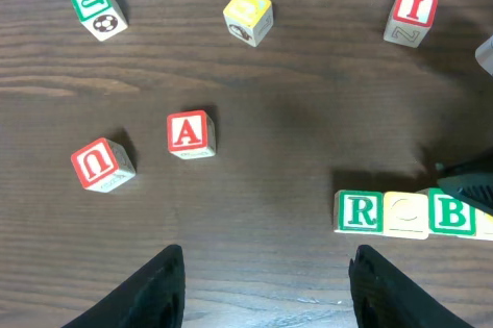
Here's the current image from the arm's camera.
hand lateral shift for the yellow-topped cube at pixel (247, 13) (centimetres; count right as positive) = -1.4
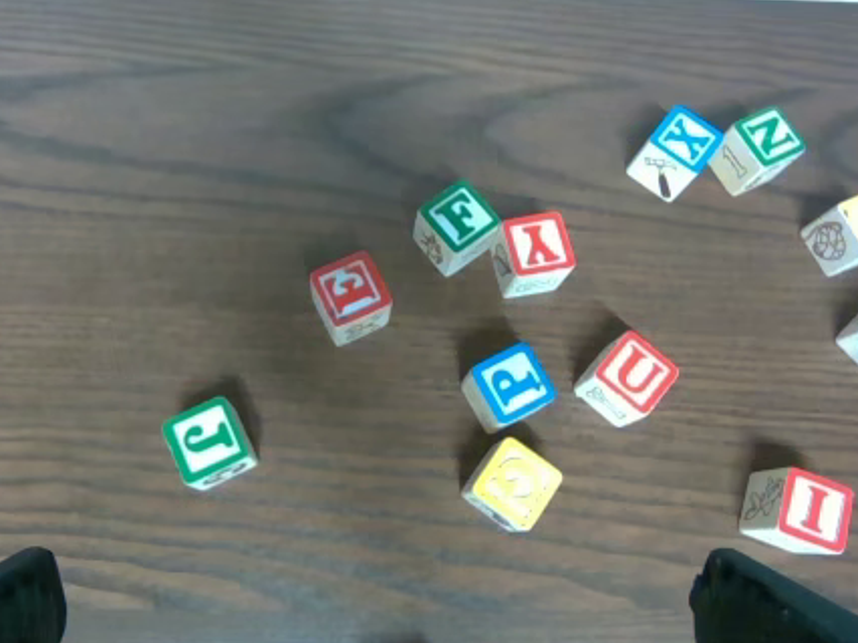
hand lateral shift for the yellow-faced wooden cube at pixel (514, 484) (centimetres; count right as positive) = 6.1
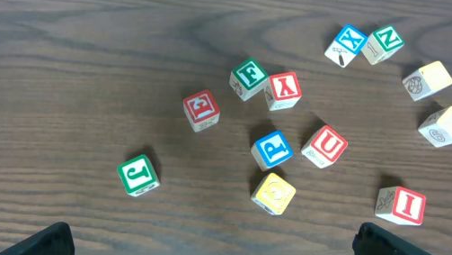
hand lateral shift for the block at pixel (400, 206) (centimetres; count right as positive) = 18.6
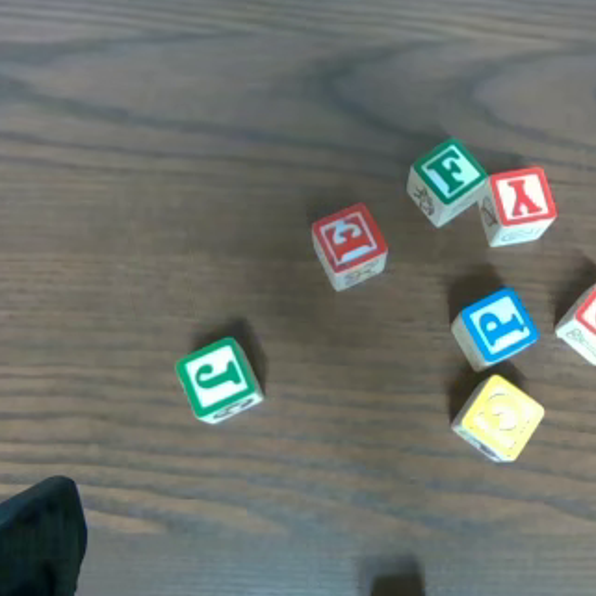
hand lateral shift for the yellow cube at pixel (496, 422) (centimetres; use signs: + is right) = 6.0
